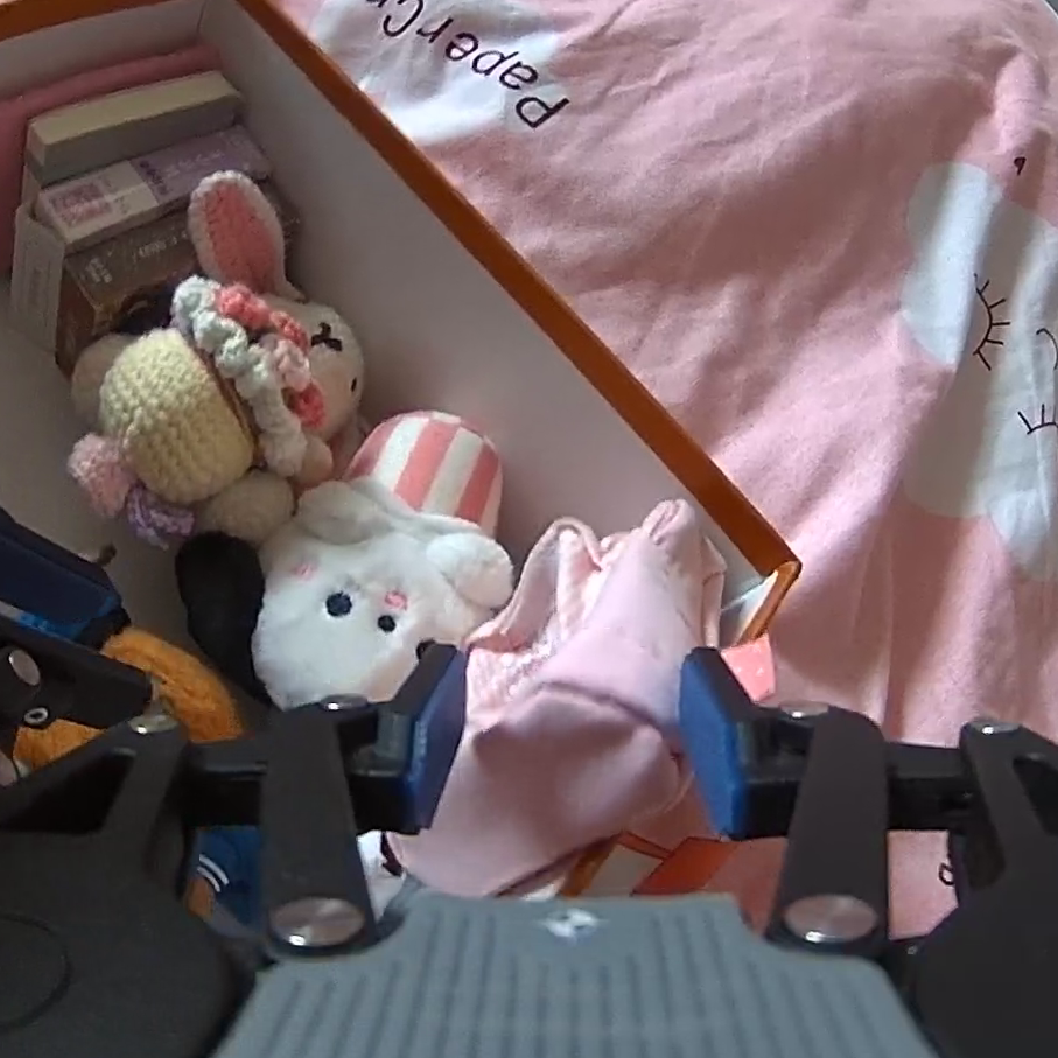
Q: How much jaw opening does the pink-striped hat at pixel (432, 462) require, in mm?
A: 46 mm
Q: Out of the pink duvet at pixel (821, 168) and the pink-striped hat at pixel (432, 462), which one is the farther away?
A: the pink duvet
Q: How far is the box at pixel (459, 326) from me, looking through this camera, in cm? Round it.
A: 28 cm
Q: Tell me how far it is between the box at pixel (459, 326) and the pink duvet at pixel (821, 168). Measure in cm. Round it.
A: 21 cm
